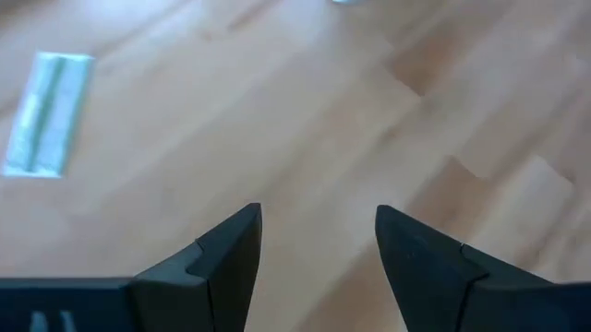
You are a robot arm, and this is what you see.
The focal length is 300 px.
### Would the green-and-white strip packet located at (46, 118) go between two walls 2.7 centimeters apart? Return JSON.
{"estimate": false}

